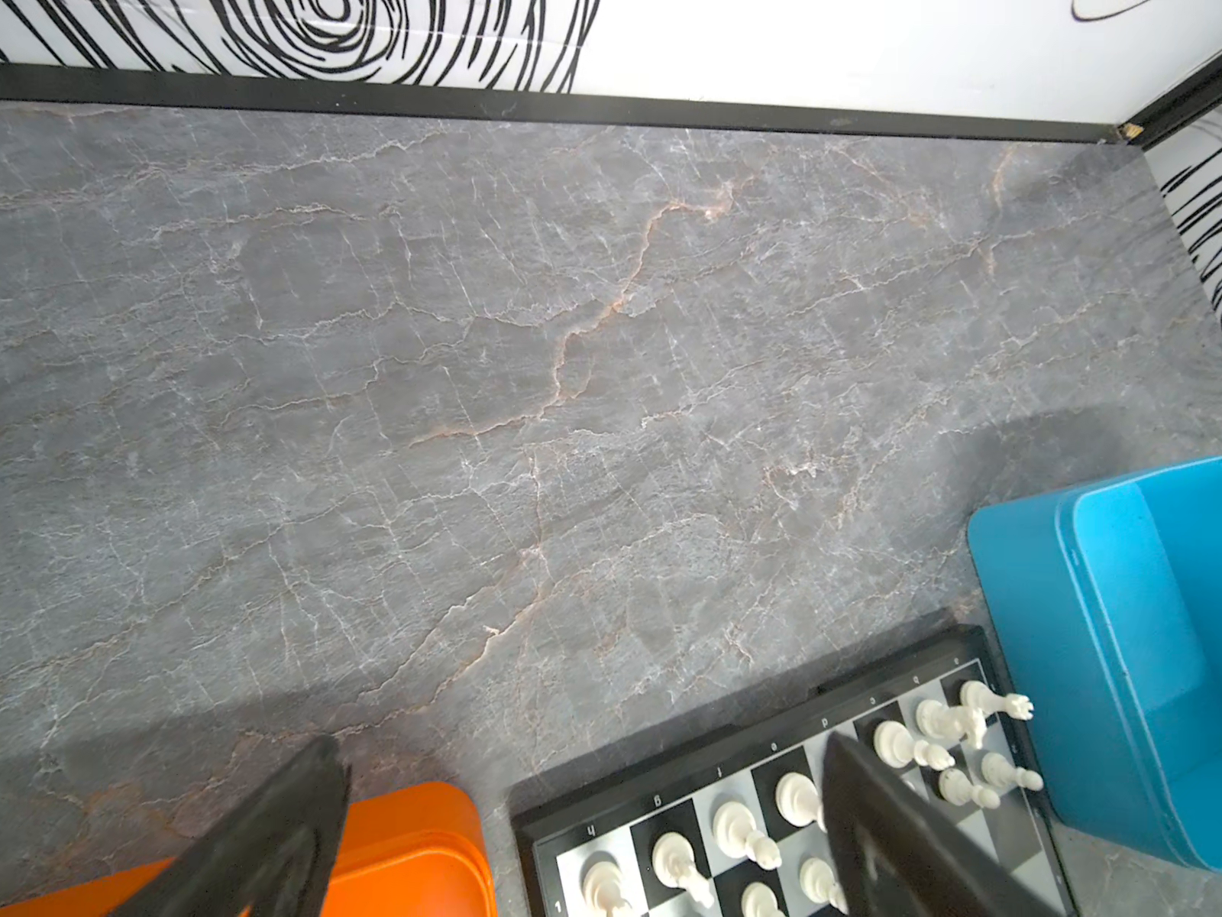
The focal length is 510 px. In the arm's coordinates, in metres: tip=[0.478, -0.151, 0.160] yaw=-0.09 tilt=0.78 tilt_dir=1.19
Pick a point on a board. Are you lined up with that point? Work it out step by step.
Board: pixel (609, 819)
Where the gripper would land if it went straight down: (492, 678)
Error right in the image ≈ 0.050 m
Error up in the image ≈ -0.053 m
Image right, in the arm's axes = (cos(yaw), sin(yaw)) = (cos(-0.09), sin(-0.09)) = (0.996, -0.090)
Image up, in the arm's axes = (-sin(yaw), cos(yaw)) = (0.090, 0.996)
Move = error right * image right + error up * image up = 0.050 * (0.996, -0.090) + (-0.053) * (0.090, 0.996) = (0.045, -0.057) m
Goal = tip + move = (0.478, -0.151) + (0.045, -0.057) = (0.523, -0.208) m
Distance to move = sqrt(0.045^2 + (-0.057)^2) = 0.073 m
Lined up (within 0.02 m)? 0.073 >= 0.02, so no
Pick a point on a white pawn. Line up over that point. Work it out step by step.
White pawn: pixel (741, 838)
Where the gripper would land if it went straight down: (492, 678)
Error right in the image ≈ 0.105 m
Error up in the image ≈ -0.061 m
Image right, in the arm's axes = (cos(yaw), sin(yaw)) = (cos(-0.09), sin(-0.09)) = (0.996, -0.090)
Image up, in the arm's axes = (-sin(yaw), cos(yaw)) = (0.090, 0.996)
Move = error right * image right + error up * image up = 0.105 * (0.996, -0.090) + (-0.061) * (0.090, 0.996) = (0.099, -0.070) m
Goal = tip + move = (0.478, -0.151) + (0.099, -0.070) = (0.577, -0.221) m
Distance to move = sqrt(0.099^2 + (-0.070)^2) = 0.121 m
Lined up already (within 0.02 m)? 0.121 >= 0.02, so no
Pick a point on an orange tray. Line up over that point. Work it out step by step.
Orange tray: pixel (410, 867)
Where the gripper would land if it went straight down: (492, 678)
Error right in the image ≈ -0.030 m
Error up in the image ≈ -0.047 m
Image right, in the arm's axes = (cos(yaw), sin(yaw)) = (cos(-0.09), sin(-0.09)) = (0.996, -0.090)
Image up, in the arm's axes = (-sin(yaw), cos(yaw)) = (0.090, 0.996)
Move = error right * image right + error up * image up = -0.030 * (0.996, -0.090) + (-0.047) * (0.090, 0.996) = (-0.034, -0.044) m
Goal = tip + move = (0.478, -0.151) + (-0.034, -0.044) = (0.444, -0.195) m
Distance to move = sqrt((-0.034)^2 + (-0.044)^2) = 0.056 m
Lined up already (within 0.02 m)? 0.056 >= 0.02, so no
